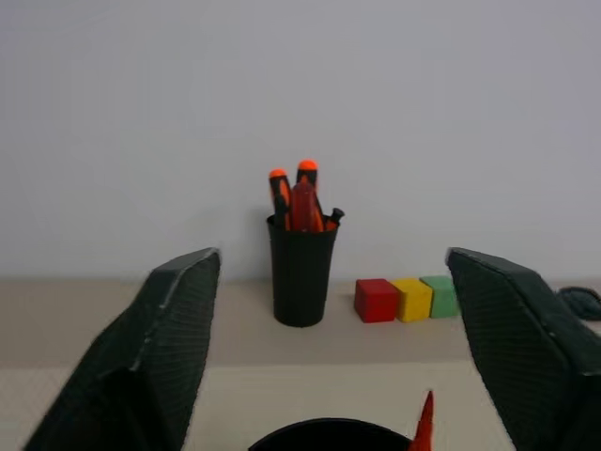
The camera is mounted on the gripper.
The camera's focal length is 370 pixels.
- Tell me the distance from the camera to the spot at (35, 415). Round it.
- 28cm
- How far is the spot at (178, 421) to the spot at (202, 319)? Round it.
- 2cm
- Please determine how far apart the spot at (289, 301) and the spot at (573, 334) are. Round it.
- 37cm
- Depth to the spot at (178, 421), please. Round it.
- 7cm
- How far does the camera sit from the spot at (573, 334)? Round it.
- 6cm
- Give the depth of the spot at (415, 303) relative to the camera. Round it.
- 45cm
